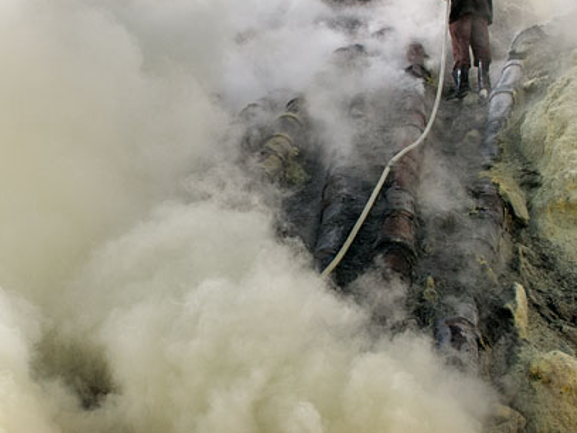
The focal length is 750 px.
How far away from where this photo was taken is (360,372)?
4198mm

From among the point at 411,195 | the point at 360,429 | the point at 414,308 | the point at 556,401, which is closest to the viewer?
the point at 360,429

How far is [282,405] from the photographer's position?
4.05 meters

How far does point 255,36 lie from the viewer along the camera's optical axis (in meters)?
10.8

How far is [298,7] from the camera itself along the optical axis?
11.4 m

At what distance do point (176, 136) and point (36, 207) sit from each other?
202 centimetres

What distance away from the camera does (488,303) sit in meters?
5.49

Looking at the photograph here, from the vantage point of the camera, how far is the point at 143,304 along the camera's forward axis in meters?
5.07

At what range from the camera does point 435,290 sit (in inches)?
221

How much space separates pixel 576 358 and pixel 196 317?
2450 mm

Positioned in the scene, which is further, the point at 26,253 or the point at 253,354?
the point at 26,253

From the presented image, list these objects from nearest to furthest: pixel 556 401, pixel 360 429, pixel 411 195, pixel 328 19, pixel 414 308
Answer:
1. pixel 360 429
2. pixel 556 401
3. pixel 414 308
4. pixel 411 195
5. pixel 328 19

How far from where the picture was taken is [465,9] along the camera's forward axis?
839cm

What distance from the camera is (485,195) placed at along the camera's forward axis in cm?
656

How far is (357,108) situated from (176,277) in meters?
3.63

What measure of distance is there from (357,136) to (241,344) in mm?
3816

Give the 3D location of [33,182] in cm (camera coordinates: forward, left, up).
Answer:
(656, 228, 31)

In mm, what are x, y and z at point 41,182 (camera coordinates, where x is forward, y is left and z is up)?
(6609, 2222, 309)

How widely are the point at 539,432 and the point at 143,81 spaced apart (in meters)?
5.55

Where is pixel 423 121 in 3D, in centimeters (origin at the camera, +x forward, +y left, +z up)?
(789, -137, 99)

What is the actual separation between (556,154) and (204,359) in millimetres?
3803

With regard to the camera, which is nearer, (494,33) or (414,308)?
(414,308)

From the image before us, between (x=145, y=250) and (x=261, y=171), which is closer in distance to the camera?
(x=145, y=250)
